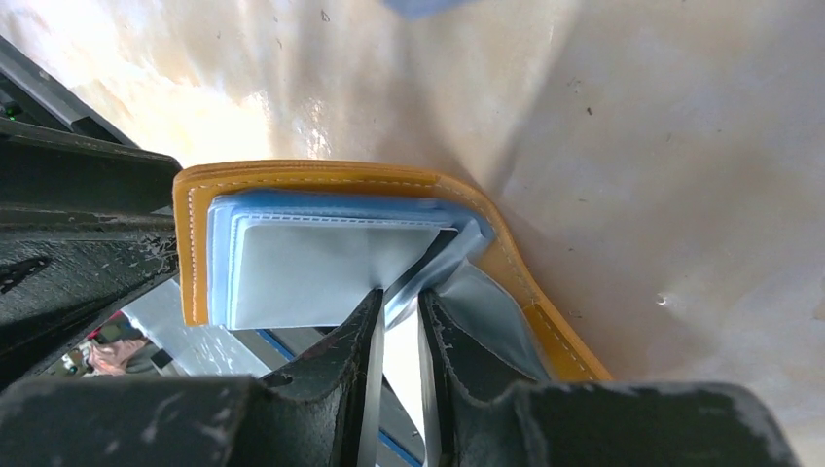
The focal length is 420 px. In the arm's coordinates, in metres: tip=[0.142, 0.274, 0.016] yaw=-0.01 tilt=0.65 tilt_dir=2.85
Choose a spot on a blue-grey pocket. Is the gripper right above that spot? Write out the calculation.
Blue-grey pocket: at (321, 263)
Where the gripper would land: (401, 294)
Gap right in the image ≈ -0.008 m
Gap up in the image ≈ 0.030 m
Image right, in the arm's axes = (cos(yaw), sin(yaw)) = (cos(-0.01), sin(-0.01)) = (1.000, -0.010)
Image up, in the arm's axes = (-sin(yaw), cos(yaw)) = (0.010, 1.000)
Move = gap right × image right + gap up × image up = -0.008 × (1.000, -0.010) + 0.030 × (0.010, 1.000) = (-0.008, 0.030) m
New position = tip + move = (0.142, 0.274) + (-0.008, 0.030) = (0.134, 0.304) m
Distance to move = √((-0.008)² + 0.030²) = 0.031 m
Lined up (within 0.02 m)? 0.031 ≥ 0.02, so no
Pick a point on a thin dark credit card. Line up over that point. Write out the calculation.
Thin dark credit card: at (421, 261)
Where the gripper would land: (401, 294)
Gap right in the image ≈ 0.009 m
Gap up in the image ≈ 0.022 m
Image right, in the arm's axes = (cos(yaw), sin(yaw)) = (cos(-0.01), sin(-0.01)) = (1.000, -0.010)
Image up, in the arm's axes = (-sin(yaw), cos(yaw)) = (0.010, 1.000)
Move = gap right × image right + gap up × image up = 0.009 × (1.000, -0.010) + 0.022 × (0.010, 1.000) = (0.009, 0.022) m
New position = tip + move = (0.142, 0.274) + (0.009, 0.022) = (0.151, 0.296) m
Distance to move = √(0.009² + 0.022²) = 0.024 m
Lined up before moving (within 0.02 m)? 0.024 ≥ 0.02, so no
